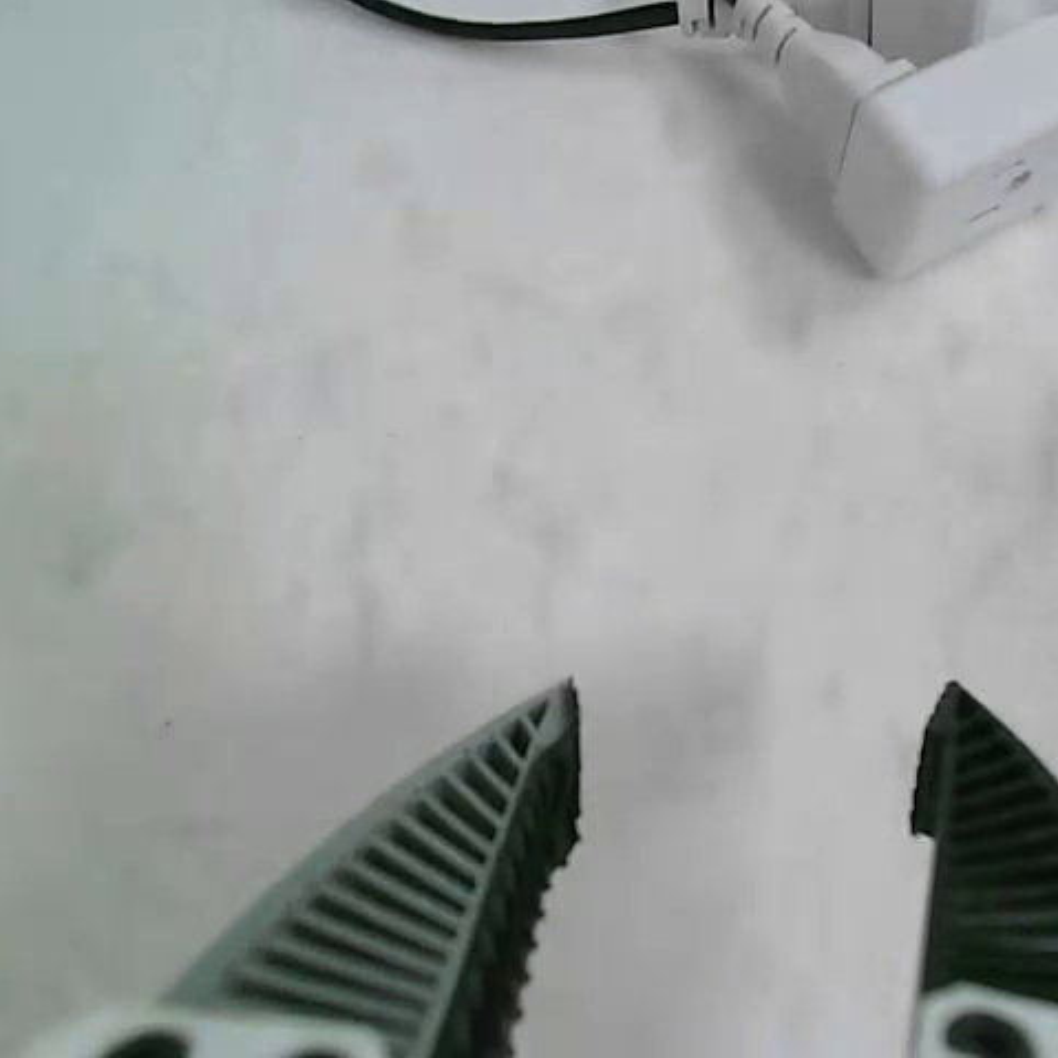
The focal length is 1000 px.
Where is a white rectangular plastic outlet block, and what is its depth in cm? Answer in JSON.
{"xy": [966, 146], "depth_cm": 16.2}
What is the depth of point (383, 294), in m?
0.192
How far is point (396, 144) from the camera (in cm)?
20.5
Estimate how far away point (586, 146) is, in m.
0.200
